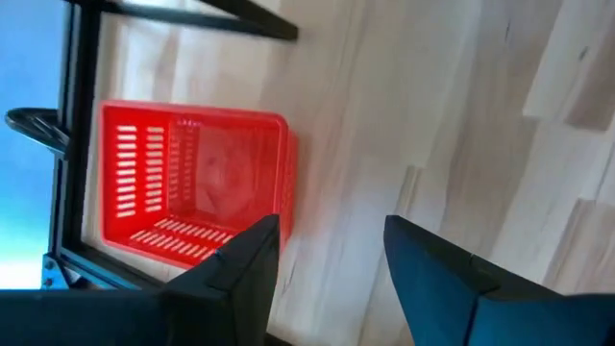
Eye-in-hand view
the red basket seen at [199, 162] lateral displacement from the fingertips = left: 4.3 inches
jaw tips to the red basket forward along the gripper's axis = 6.5 inches
